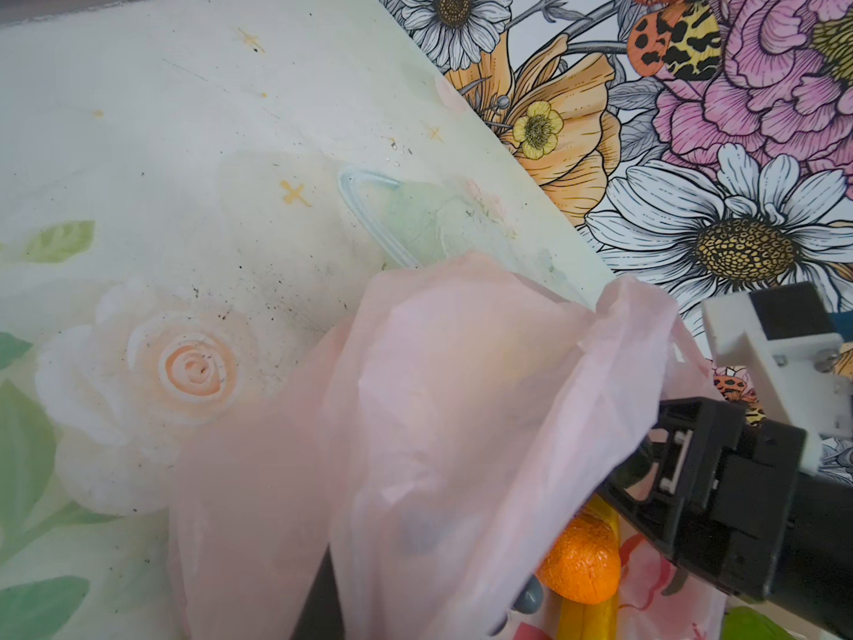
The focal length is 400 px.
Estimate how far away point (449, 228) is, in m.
0.365
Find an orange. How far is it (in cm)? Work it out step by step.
Pixel: (580, 568)
Opposite edges: (565, 597), (612, 527)
Apparent size = √((612 - 565)² + (597 - 527)²) = 84 px
True size ≈ 4.6 cm
Distance = focal length · true size / apparent size = 400 · 4.6 / 84 = 21.9 cm
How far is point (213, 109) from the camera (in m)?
0.261
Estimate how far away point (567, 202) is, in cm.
53.6
